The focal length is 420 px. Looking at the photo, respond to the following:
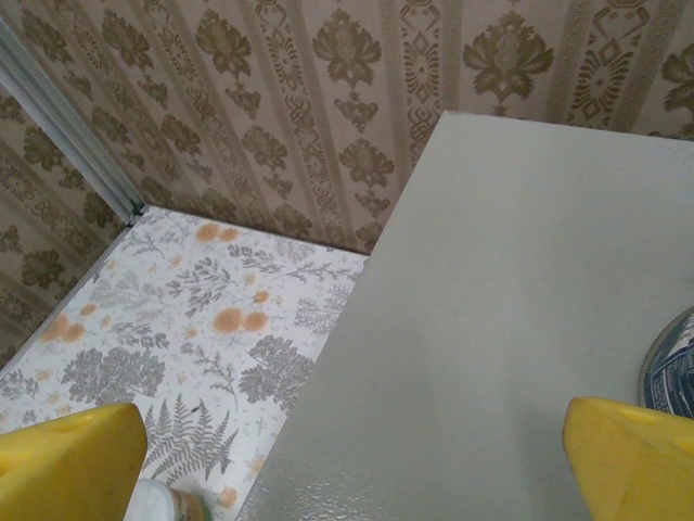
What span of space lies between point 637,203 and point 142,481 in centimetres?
45.0

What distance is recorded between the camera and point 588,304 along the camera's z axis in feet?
0.470

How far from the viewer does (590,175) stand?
0.176m

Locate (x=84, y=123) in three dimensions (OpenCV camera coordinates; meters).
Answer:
(-0.422, -0.217, 0.665)

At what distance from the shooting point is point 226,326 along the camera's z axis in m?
0.582

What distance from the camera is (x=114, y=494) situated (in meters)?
0.083

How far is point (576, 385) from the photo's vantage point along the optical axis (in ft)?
0.421

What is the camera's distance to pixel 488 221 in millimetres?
171

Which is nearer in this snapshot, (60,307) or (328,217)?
(328,217)

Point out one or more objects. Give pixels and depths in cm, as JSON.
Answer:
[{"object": "blue-labelled can", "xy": [672, 375], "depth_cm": 12.0}]

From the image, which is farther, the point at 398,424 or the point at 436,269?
the point at 436,269

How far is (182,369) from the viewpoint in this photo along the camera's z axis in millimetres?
553

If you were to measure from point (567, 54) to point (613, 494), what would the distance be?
33.0cm

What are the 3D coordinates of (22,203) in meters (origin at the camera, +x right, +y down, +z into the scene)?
(-0.502, -0.087, 0.640)

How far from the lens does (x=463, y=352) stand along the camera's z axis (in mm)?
141

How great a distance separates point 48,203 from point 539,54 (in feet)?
2.387

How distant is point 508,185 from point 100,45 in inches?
21.56

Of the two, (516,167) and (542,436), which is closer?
(542,436)
